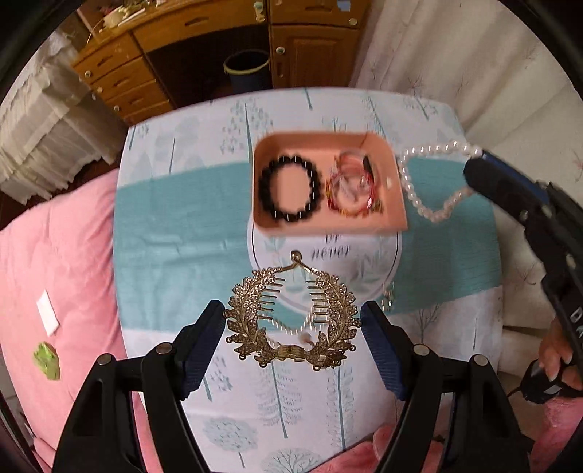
The distance from the camera to the surface at [165, 213] comes out to 28.6 cm.
The direct distance between the surface at [433, 129] and the surface at [434, 99] works out to 23.4 cm.
The distance from the camera to the surface at [454, 284] comes out to 27.4 cm.
Comparing the surface at [434, 99] with the surface at [408, 173], the nearer to the camera is the surface at [408, 173].
